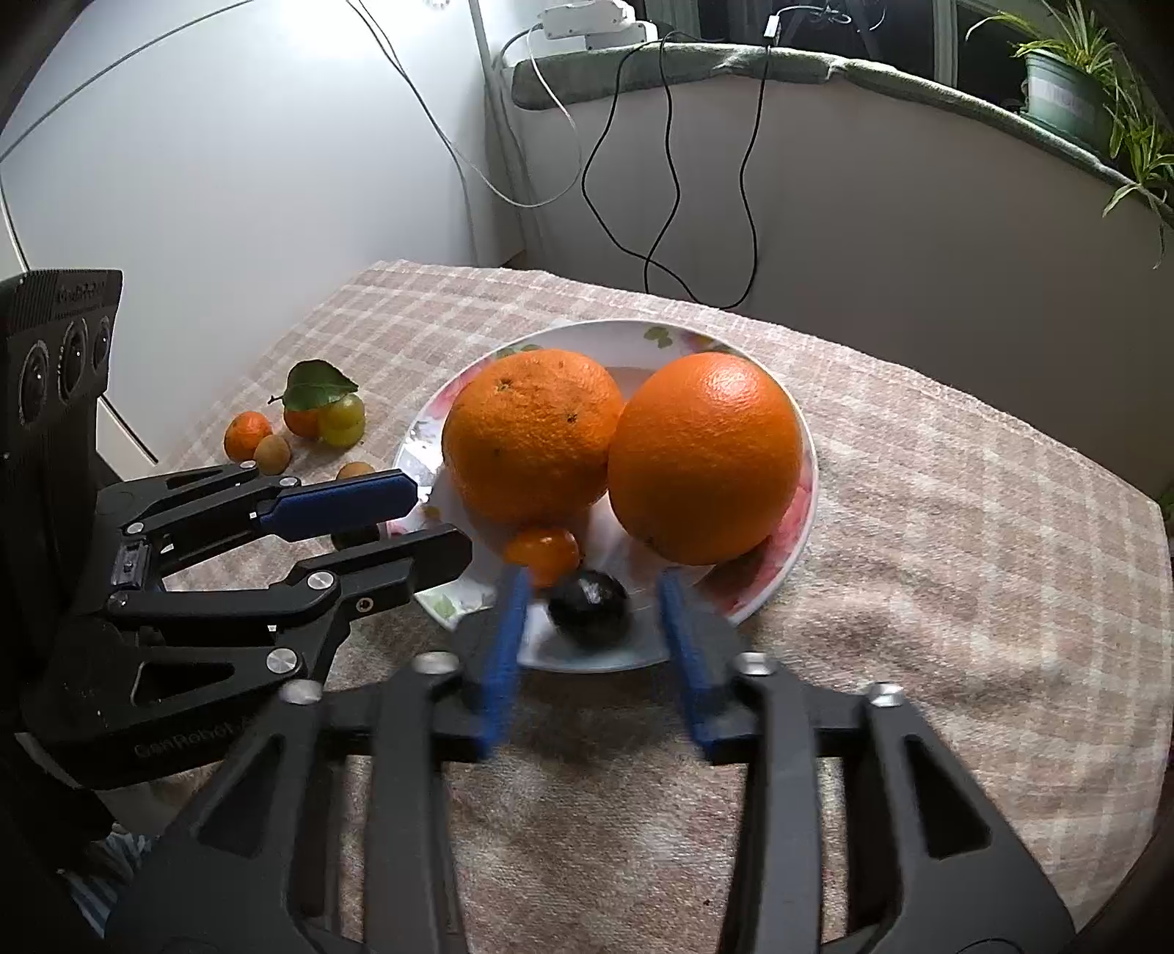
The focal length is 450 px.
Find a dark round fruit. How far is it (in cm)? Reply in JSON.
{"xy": [588, 601], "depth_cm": 11.7}
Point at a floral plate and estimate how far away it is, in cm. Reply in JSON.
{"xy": [629, 349], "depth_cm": 22.9}
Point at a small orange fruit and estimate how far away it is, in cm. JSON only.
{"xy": [250, 425], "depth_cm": 24.5}
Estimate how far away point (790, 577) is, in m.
0.165
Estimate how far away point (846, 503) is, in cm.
18.2
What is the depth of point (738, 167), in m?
0.414
